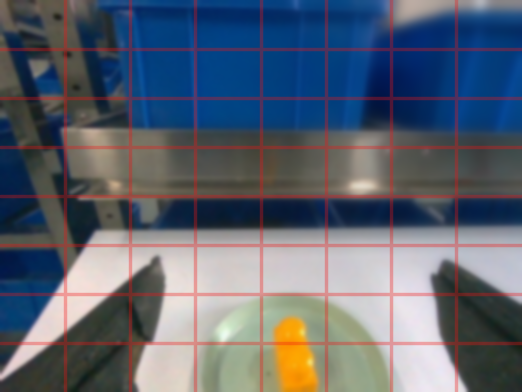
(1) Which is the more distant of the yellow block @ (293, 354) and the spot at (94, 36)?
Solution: spot at (94, 36)
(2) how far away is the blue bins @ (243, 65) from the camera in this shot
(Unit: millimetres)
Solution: 411
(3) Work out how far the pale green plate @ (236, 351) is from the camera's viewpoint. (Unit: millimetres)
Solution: 349
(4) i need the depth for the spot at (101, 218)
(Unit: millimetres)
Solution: 664
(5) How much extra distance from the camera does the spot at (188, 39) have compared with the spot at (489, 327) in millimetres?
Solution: 314
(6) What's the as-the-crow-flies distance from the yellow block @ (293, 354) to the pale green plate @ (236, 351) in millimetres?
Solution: 78
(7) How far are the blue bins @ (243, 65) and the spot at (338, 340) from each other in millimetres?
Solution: 345
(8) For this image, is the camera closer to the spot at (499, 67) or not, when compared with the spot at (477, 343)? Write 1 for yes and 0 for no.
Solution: 0
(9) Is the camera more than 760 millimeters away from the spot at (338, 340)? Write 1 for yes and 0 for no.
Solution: 0
